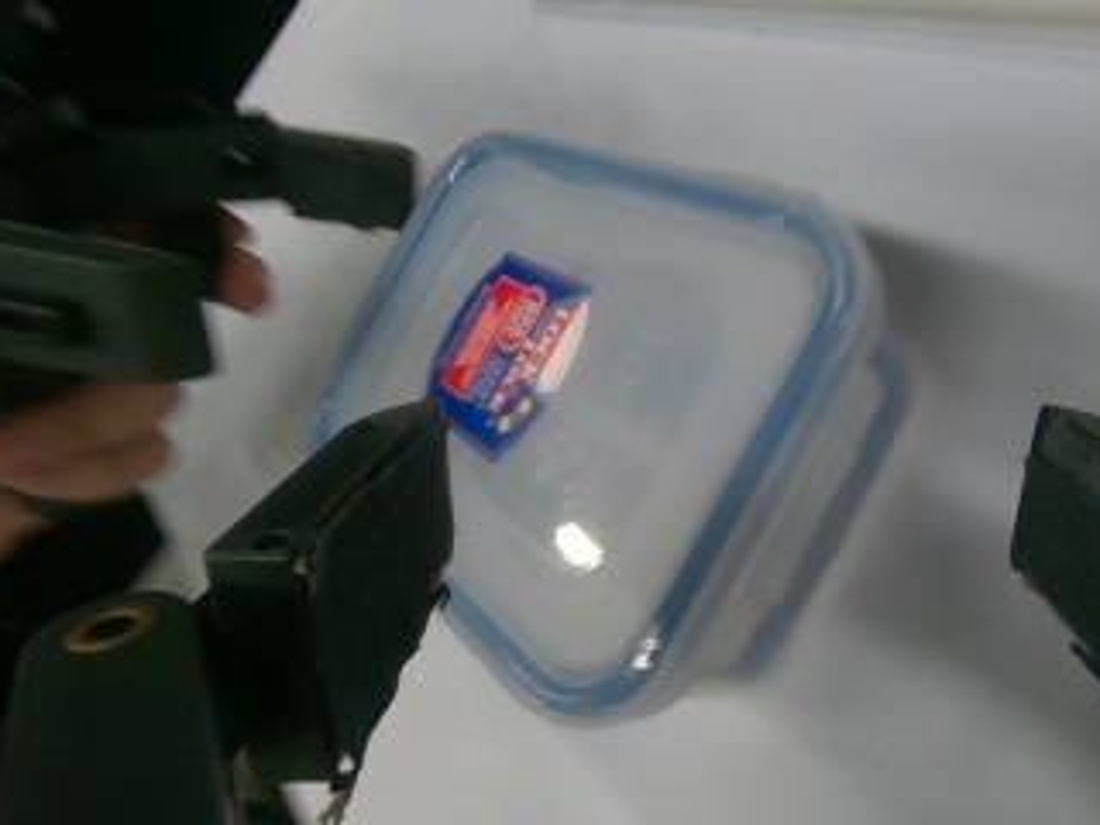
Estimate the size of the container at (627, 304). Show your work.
True size ≈ 9.1 cm
Opposite edges: (482, 655), (709, 177)
Size in pixels = √((709 − 482)² + (655 − 177)²) = 529 px
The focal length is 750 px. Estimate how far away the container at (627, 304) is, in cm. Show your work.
Depth = focal length × true size ÷ size in pixels = 750 × 9.1 ÷ 529 = 12.9 cm
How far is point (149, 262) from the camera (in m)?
0.12
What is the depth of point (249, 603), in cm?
6.1
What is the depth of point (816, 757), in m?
0.14
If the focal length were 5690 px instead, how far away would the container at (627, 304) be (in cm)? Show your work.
Depth = focal length × true size ÷ size in pixels = 5690 × 9.1 ÷ 529 = 97.9 cm
